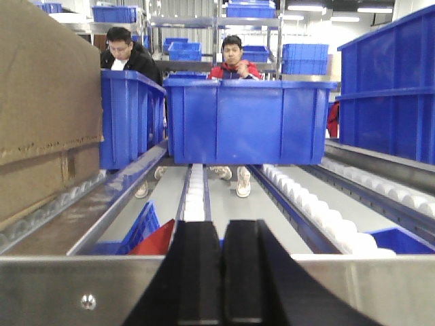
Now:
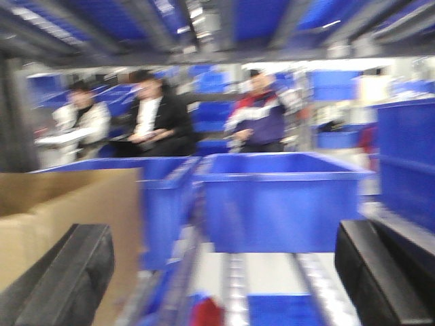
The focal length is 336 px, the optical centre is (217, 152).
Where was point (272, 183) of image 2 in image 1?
[239, 90]
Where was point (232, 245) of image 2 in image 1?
[195, 155]
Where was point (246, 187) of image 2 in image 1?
[212, 93]
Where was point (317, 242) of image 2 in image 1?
[283, 153]
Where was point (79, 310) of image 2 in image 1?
on the gripper
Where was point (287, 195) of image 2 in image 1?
[255, 103]
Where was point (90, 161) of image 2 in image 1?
hidden
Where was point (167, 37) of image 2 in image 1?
out of view
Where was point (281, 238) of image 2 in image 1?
[246, 148]
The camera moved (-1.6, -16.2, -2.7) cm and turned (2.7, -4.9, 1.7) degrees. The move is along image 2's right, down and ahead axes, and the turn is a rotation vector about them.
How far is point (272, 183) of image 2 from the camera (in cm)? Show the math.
Same point in image 1: (239, 90)
Lens distortion: small
With the camera's turn undone = (239, 90) rotated by (-2.7, 4.9, -1.7) degrees = (266, 105)
Shift in y = 105 - 183 = -78 px
Pixels from centre = 105 - 152 = -47 px
Depth = (focal length * move down - pixels from centre * move ahead) / shift = (336 * (-16.2) - (-47) * (-2.7)) / (-78) = (-5443.2 - 126.9) / (-78) = -5570.1 / (-78) = 71.4 cm
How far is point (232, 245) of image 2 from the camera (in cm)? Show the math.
Same point in image 1: (195, 155)
Lens distortion: small
With the camera's turn undone = (195, 155) rotated by (-2.7, 4.9, -1.7) degrees = (224, 171)
Shift in y = 171 - 245 = -74 px
Pixels from centre = 171 - 152 = 19 px
Depth = (focal length * move down - pixels from centre * move ahead) / shift = (336 * (-16.2) - 19 * (-2.7)) / (-74) = (-5443.2 - (-51.3)) / (-74) = -5391.9 / (-74) = 72.9 cm
